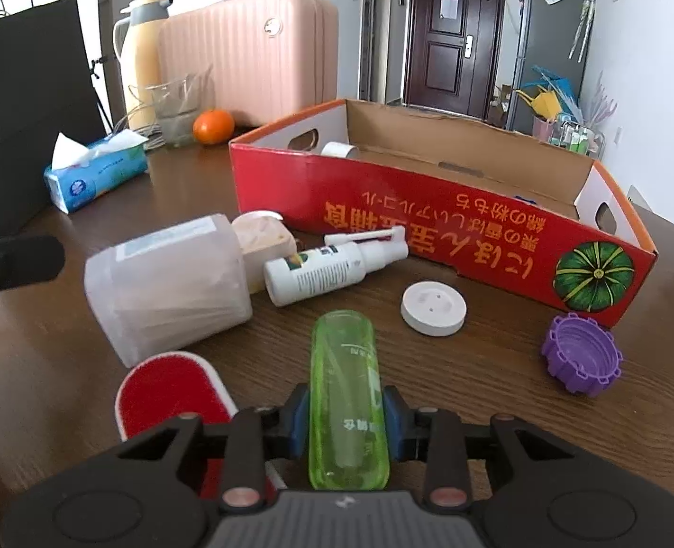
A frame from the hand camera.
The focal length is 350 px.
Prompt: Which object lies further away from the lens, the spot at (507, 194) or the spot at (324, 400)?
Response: the spot at (507, 194)

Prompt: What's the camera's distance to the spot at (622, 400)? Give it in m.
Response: approx. 0.155 meters

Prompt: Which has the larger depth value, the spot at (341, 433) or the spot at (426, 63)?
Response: the spot at (426, 63)

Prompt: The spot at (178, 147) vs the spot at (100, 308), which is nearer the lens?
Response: the spot at (100, 308)

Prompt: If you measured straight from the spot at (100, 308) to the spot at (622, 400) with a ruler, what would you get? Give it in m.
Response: approx. 0.299 meters

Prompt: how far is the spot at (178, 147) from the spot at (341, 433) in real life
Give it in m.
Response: approx. 0.535 meters

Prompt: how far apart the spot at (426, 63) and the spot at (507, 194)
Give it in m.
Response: approx. 4.549 meters

